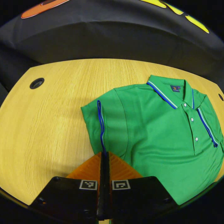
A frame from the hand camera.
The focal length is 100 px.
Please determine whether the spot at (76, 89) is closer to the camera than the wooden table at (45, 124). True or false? false
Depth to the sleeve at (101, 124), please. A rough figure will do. 17 centimeters
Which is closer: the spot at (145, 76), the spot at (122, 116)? the spot at (122, 116)
